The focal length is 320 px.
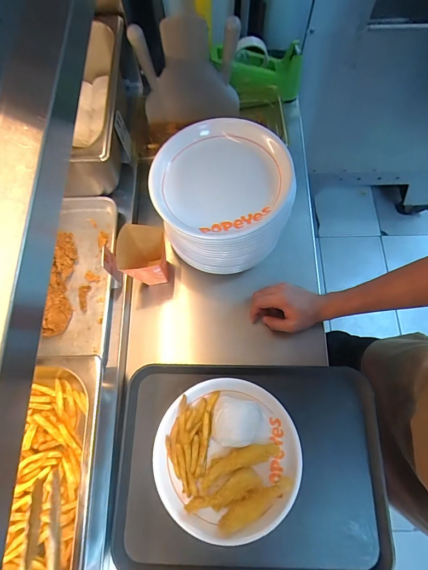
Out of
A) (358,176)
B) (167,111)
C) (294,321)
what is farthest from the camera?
(358,176)

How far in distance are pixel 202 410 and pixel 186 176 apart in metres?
0.410

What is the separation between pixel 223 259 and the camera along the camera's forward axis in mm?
536

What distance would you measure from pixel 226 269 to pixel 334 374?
259 mm

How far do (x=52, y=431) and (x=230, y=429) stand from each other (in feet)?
0.894

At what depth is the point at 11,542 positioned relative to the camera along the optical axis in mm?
444

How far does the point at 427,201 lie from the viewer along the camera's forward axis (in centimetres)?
140.9

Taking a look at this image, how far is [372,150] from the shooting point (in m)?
1.191

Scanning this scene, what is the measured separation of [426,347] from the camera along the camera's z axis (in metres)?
0.600

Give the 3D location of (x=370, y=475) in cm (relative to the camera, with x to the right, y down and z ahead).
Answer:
(24.8, 30.2, 51.1)

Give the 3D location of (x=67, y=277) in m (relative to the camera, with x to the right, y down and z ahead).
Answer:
(-0.258, -0.014, 0.569)

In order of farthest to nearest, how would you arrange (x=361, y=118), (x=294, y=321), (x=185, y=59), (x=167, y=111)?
(x=361, y=118) → (x=167, y=111) → (x=185, y=59) → (x=294, y=321)

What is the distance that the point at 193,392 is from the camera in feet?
1.733

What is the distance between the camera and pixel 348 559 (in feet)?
1.532

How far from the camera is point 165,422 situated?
0.519 m

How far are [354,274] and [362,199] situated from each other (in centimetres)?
36.8

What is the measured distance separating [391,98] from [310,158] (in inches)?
11.68

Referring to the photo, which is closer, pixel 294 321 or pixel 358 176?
pixel 294 321

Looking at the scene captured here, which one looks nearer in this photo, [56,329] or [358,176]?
[56,329]

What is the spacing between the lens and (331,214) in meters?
1.512

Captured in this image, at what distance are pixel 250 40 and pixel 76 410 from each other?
762mm

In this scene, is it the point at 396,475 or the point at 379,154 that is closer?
the point at 396,475

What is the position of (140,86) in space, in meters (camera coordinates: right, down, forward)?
(-0.164, -0.443, 0.719)
